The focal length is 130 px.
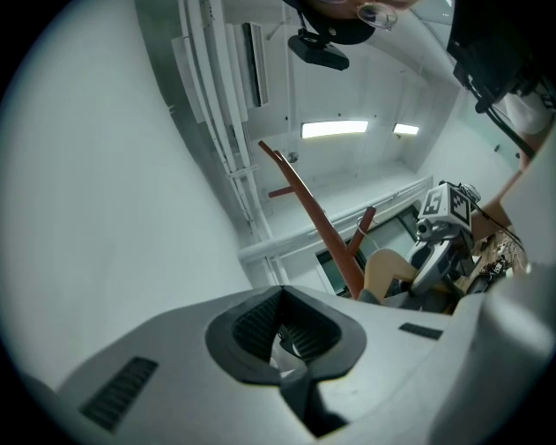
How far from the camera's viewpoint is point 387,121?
1678mm

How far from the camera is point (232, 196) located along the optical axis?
5.961 feet

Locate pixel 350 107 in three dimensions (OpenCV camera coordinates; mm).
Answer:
(1047, -1688, 1425)

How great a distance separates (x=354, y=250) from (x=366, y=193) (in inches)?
90.27

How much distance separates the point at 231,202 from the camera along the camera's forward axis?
1.835 m

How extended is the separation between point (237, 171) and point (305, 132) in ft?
2.689

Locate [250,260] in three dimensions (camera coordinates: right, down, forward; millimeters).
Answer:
(-303, 422, 1430)

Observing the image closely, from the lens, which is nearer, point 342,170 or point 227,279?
point 227,279

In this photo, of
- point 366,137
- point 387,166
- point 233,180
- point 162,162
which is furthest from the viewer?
point 387,166

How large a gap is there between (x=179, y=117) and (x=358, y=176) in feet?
8.888

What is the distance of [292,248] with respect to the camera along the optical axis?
5.301 feet

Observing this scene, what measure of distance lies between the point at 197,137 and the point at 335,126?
58.63 inches

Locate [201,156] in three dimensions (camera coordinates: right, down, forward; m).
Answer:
(-0.750, -0.646, 1.120)

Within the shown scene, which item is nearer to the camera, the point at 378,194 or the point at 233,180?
the point at 233,180

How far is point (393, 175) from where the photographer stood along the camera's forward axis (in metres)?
2.169

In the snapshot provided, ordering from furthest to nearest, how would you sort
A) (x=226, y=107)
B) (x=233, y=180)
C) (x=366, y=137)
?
(x=366, y=137)
(x=233, y=180)
(x=226, y=107)

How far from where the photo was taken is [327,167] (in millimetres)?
2106

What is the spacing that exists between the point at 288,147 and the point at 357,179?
4.650ft

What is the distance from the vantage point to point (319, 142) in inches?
67.92

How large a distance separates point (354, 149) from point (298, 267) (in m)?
2.173

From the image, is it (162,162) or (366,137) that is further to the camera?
(366,137)

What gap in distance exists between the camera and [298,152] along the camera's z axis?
5.766ft

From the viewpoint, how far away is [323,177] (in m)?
2.243
